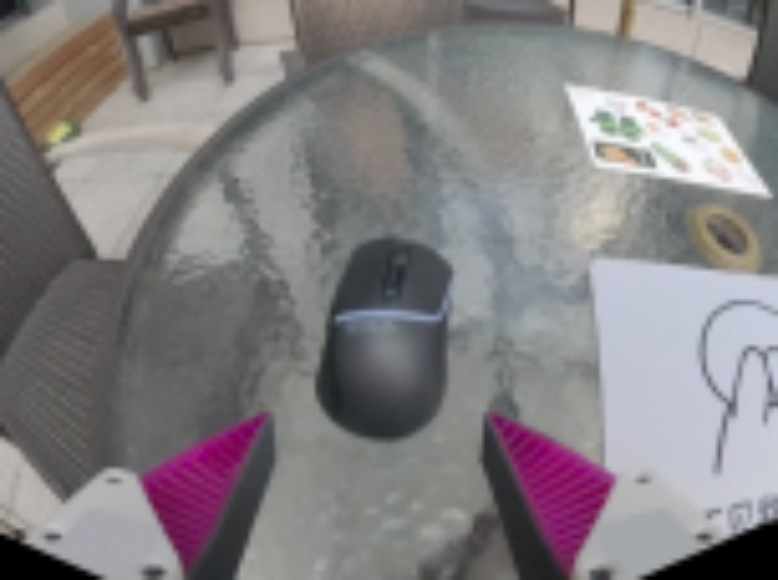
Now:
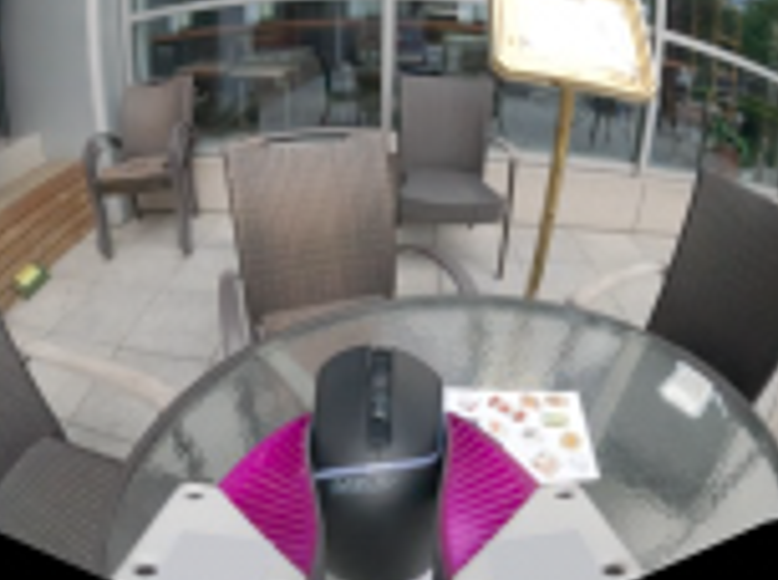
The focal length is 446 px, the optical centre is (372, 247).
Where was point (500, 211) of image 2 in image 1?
[563, 20]
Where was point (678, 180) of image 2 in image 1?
[732, 30]
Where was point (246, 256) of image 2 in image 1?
[305, 38]
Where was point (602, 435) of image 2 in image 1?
[753, 161]
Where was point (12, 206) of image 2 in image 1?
[38, 67]
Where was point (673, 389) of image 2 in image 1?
out of view
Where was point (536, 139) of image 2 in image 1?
out of view
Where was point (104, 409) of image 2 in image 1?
hidden
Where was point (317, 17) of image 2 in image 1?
out of view
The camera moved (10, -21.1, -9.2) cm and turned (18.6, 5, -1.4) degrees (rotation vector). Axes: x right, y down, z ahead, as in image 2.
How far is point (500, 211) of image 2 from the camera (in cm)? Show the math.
In image 1: (563, 20)
Lens distortion: too large to triangulate
Depth ≈ 205.8 cm
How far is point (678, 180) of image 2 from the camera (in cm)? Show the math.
In image 1: (732, 30)
Lens distortion: too large to triangulate
Depth ≈ 262.2 cm
